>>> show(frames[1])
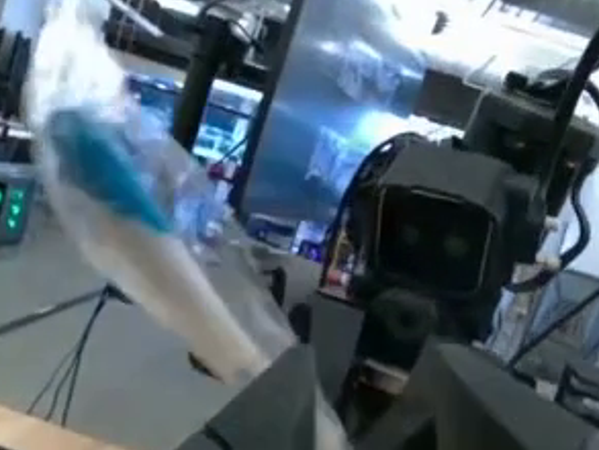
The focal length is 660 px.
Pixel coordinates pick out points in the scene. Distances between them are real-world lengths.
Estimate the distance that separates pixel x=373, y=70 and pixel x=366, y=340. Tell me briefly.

Between pixel x=373, y=70 and pixel x=366, y=340, the distance is 1097 millimeters.

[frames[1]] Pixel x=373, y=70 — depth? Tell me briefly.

The depth of pixel x=373, y=70 is 1285 millimeters.

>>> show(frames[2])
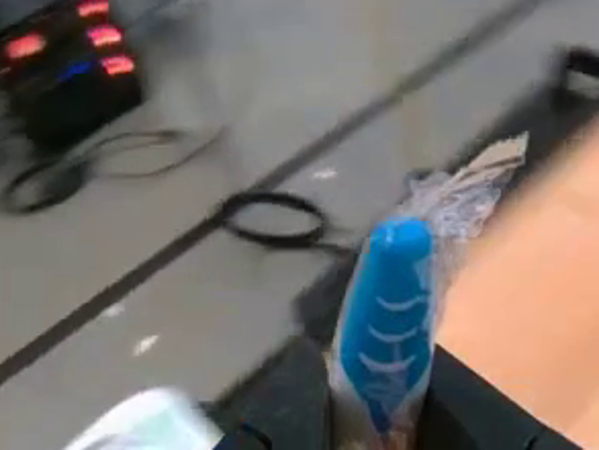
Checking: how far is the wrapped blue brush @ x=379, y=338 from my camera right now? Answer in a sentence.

The camera is separated from the wrapped blue brush @ x=379, y=338 by 83 millimeters.

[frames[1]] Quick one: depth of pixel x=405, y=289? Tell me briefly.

The z-distance from the camera to pixel x=405, y=289 is 258 millimeters.

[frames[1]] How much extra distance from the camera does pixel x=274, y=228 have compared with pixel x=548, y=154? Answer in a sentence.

The camera's distance to pixel x=274, y=228 is greater than its distance to pixel x=548, y=154 by 756 millimeters.

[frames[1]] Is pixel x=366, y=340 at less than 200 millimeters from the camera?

No.

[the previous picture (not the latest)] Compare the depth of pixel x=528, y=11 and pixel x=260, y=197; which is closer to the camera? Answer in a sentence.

Pixel x=528, y=11 and pixel x=260, y=197 differ in depth, and the closer of them is pixel x=260, y=197.

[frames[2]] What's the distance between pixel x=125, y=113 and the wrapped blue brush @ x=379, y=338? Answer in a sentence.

The distance separating pixel x=125, y=113 and the wrapped blue brush @ x=379, y=338 is roughly 2593 millimeters.

